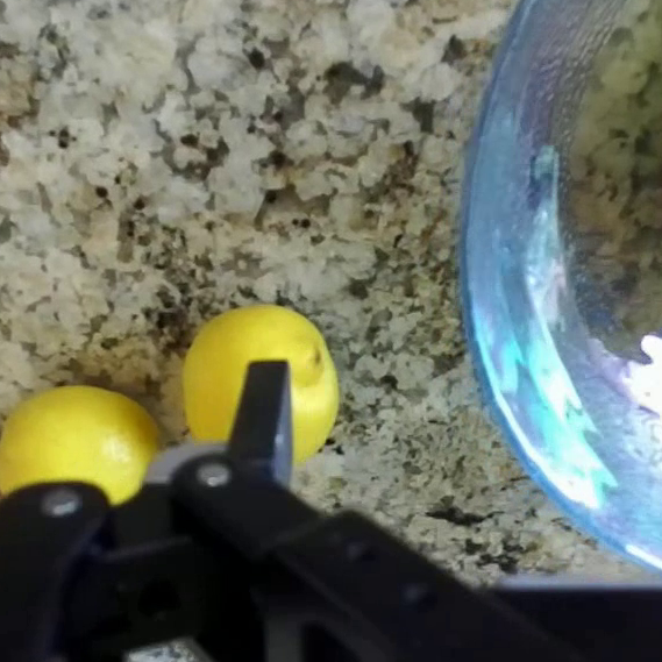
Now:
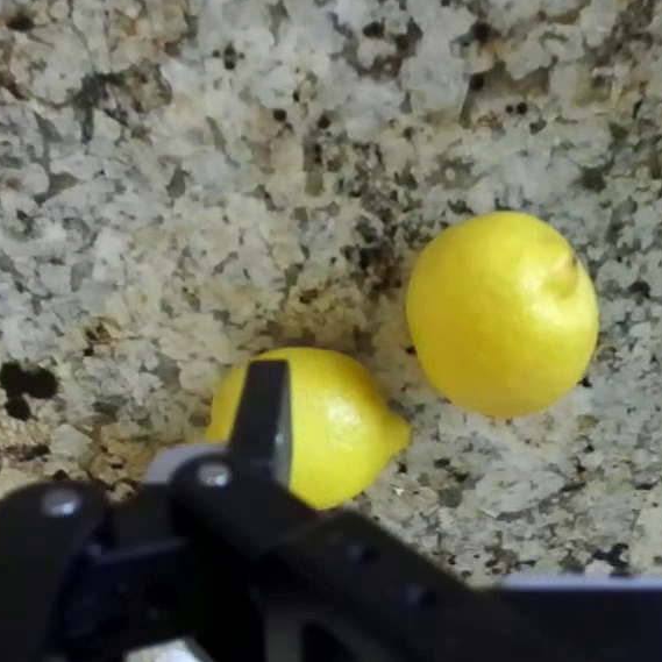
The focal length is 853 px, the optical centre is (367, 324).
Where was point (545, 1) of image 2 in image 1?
[331, 145]
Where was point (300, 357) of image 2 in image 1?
[90, 395]
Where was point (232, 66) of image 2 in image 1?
[64, 146]
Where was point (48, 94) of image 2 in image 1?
out of view
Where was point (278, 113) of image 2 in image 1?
[100, 190]
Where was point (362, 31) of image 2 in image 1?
[179, 139]
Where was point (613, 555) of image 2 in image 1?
hidden
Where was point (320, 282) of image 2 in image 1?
[121, 333]
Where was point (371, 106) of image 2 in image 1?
[181, 199]
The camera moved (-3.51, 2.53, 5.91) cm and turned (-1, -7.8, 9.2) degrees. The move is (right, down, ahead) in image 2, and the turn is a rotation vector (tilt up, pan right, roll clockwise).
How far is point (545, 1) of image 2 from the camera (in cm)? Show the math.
Match in image 1: (331, 145)
Lens distortion: small
With the camera's turn undone = (331, 145) rotated by (1, 7.8, -9.2) degrees = (417, 128)
Disparity in x = 417 - 545 = -128 px
Pixels from centre = 417 - 367 = 50 px
Depth = (focal length × move right - pixels from centre × move ahead) / disparity = (853 × (-3.51) - 50 × 5.91) / (-128) = (-2994.03 - 295.5) / (-128) = -3289.53 / (-128) = 25.7 cm
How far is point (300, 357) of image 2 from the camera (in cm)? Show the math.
Match in image 1: (90, 395)
Lens distortion: small
With the camera's turn undone = (90, 395) rotated by (1, 7.8, -9.2) degrees = (227, 411)
Disparity in x = 227 - 300 = -73 px
Pixels from centre = 227 - 367 = -140 px
Depth = (focal length × move right - pixels from centre × move ahead) / disparity = (853 × (-3.51) - (-140) × 5.91) / (-73) = (-2994.03 - (-827.4)) / (-73) = -2166.63 / (-73) = 29.7 cm
